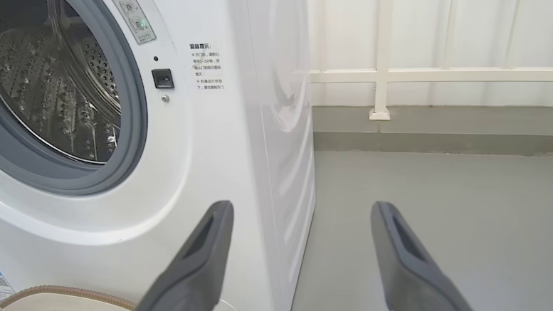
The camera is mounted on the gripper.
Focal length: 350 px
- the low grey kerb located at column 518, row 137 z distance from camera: 40.9 inches.
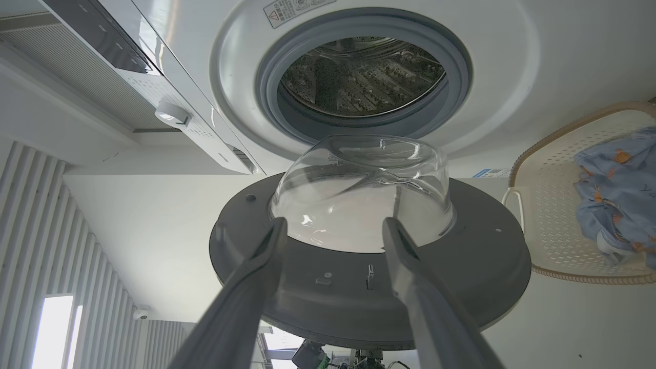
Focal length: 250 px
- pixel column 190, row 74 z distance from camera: 13.2 inches.
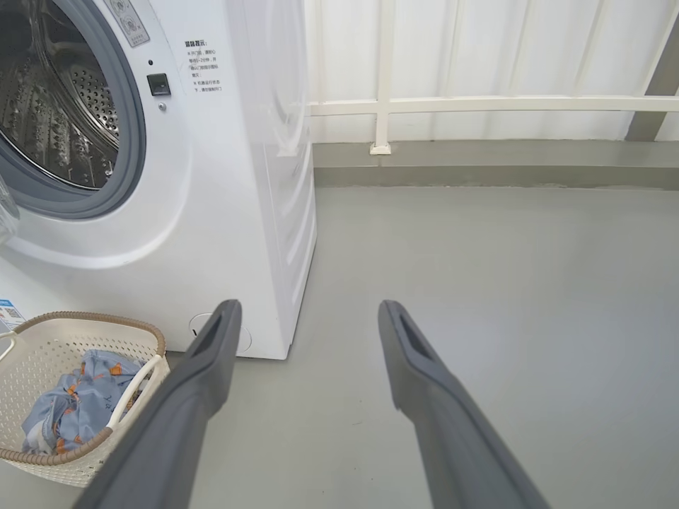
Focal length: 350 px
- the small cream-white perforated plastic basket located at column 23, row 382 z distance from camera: 19.1 inches.
